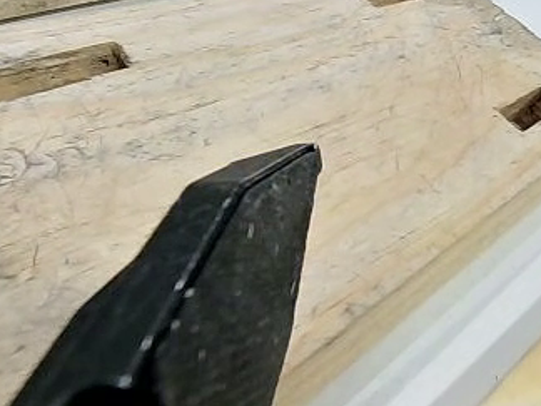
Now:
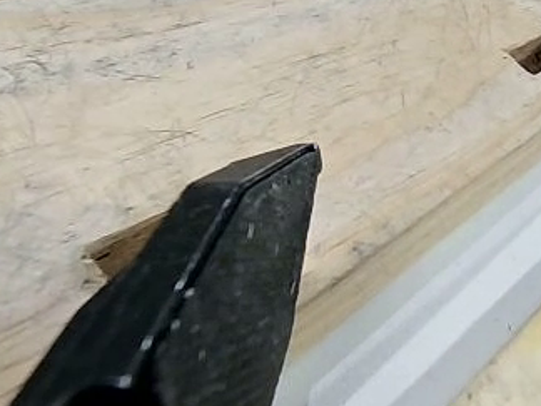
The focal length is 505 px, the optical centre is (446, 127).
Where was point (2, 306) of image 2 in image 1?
hidden
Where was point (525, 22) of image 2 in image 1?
[516, 79]
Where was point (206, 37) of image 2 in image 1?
[221, 114]
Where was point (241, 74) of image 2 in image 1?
[251, 147]
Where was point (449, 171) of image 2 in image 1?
[437, 231]
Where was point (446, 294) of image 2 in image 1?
[438, 345]
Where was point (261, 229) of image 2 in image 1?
on the gripper
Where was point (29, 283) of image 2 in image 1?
hidden
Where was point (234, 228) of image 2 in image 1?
on the gripper
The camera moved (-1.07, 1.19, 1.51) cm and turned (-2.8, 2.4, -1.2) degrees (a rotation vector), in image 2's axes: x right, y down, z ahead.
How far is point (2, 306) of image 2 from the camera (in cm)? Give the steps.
Same point in image 1: hidden, so can't triangulate
Estimated depth ≈ 8.6 cm
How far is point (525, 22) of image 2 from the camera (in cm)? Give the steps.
Same point in image 1: (516, 79)
Lens distortion: small
With the camera's turn undone = (516, 79) rotated by (2.8, -2.4, 1.2) degrees = (496, 56)
Disparity in y = 56 - 22 = 34 px
Pixels from centre = 56 - 127 = -71 px
Depth = (focal length · move down - pixels from centre · move ahead) / disparity = (505 · 1.19 - (-71) · 1.51) / 34 = (600.95 - (-107.21)) / 34 = 708.16 / 34 = 20.8 cm
